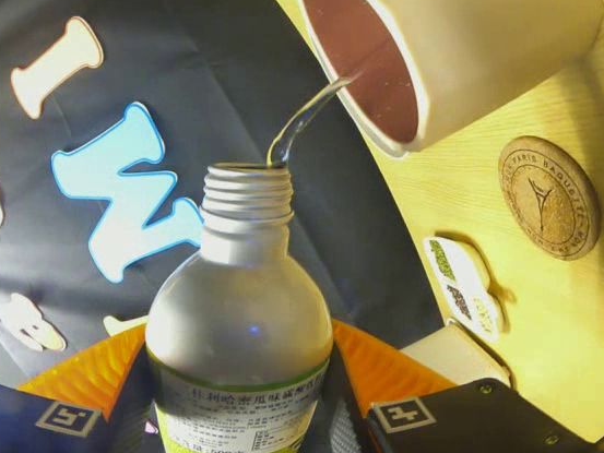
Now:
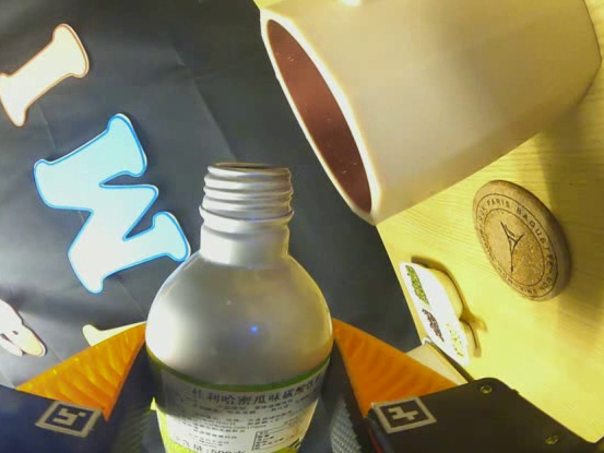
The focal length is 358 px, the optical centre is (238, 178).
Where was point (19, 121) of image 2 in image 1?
[34, 114]
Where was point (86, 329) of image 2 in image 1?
[107, 320]
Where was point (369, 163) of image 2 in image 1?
[418, 78]
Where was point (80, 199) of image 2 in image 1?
[98, 188]
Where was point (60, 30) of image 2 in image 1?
[73, 22]
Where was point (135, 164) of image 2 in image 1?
[154, 151]
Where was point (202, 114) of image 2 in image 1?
[219, 99]
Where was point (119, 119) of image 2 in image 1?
[136, 107]
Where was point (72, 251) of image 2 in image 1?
[91, 242]
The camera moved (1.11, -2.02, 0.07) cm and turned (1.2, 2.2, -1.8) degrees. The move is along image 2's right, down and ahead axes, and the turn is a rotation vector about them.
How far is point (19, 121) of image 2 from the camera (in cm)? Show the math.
Match in image 1: (34, 114)
Lens distortion: too large to triangulate
Estimated depth ≈ 76.2 cm
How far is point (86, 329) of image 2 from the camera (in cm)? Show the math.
Match in image 1: (107, 320)
Lens distortion: too large to triangulate
Estimated depth ≈ 76.4 cm
